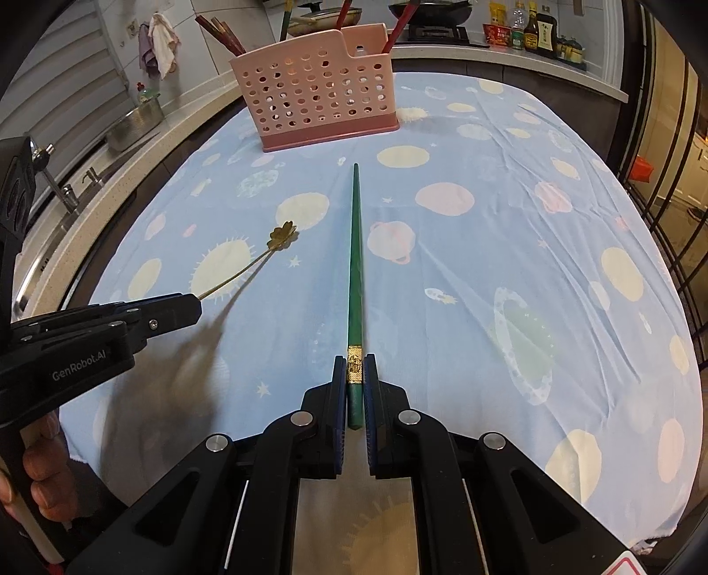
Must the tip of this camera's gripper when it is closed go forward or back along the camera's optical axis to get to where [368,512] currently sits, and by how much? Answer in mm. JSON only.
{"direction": "back", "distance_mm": 28}

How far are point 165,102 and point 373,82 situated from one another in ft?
3.463

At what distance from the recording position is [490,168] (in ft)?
0.735

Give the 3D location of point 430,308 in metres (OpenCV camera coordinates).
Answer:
(0.044, 0.006, 0.158)

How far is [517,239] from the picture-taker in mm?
174

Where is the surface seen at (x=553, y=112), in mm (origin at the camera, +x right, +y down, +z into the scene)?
(366, -343, 319)

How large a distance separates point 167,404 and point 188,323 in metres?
0.068

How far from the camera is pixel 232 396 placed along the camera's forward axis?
14.6 centimetres

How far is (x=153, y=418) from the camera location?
14.2 cm

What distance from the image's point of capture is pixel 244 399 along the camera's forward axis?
0.474 ft

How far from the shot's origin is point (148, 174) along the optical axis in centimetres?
39.0

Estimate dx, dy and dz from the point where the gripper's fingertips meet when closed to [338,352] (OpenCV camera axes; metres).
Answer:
(-0.011, -0.006, 0.023)

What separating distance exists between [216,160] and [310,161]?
18.5cm

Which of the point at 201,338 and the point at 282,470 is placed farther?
the point at 201,338

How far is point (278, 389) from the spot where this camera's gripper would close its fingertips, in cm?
5.1

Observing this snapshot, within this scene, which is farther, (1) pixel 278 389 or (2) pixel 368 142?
(2) pixel 368 142

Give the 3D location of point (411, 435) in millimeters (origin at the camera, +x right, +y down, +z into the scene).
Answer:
(15, 38, 68)

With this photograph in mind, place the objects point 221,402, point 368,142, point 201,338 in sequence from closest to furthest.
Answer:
point 221,402 → point 201,338 → point 368,142

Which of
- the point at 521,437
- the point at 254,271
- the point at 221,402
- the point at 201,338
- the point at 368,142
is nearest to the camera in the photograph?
the point at 521,437

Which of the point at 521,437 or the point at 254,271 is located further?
the point at 254,271

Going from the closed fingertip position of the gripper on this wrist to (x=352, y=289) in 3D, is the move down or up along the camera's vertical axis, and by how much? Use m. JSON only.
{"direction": "up", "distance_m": 0.041}

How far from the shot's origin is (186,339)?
0.174 metres

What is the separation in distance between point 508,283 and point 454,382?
75 mm

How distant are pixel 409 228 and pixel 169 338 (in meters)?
0.204

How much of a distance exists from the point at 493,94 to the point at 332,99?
1.080 ft

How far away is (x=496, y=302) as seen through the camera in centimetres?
15.1

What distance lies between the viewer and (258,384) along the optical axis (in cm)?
14.9
